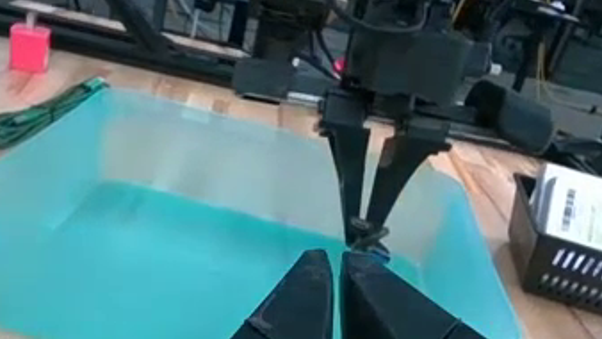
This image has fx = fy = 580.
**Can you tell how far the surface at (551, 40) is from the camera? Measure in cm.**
412.0 centimeters.

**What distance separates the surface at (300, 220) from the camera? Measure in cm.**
42.7 centimeters.

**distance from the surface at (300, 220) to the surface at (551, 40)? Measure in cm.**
419.8 centimeters.

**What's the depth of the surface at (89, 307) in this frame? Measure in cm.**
26.0 centimeters.

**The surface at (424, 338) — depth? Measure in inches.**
2.8 inches.

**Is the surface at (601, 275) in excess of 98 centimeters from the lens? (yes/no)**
No.

